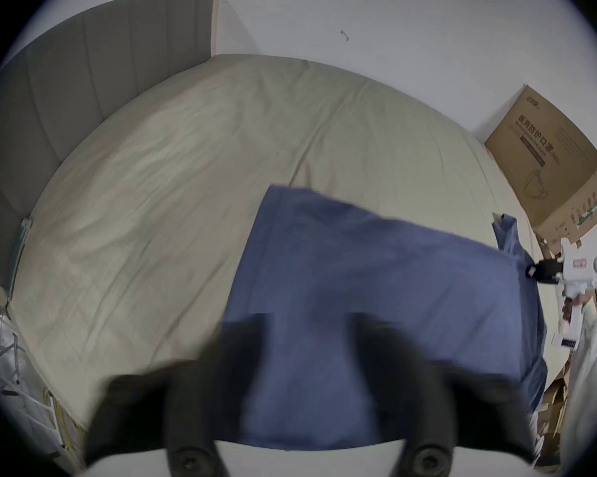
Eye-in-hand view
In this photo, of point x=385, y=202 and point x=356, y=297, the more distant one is point x=385, y=202.
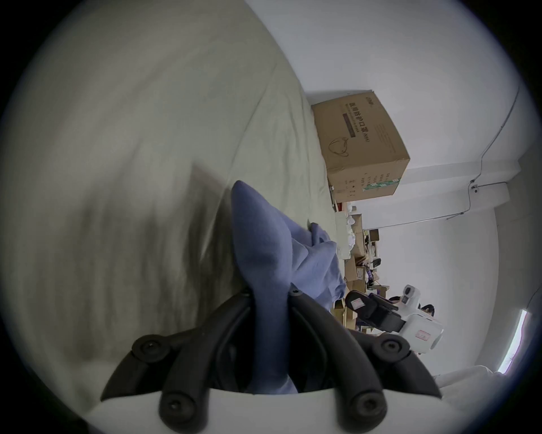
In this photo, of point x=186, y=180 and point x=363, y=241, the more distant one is point x=363, y=241.
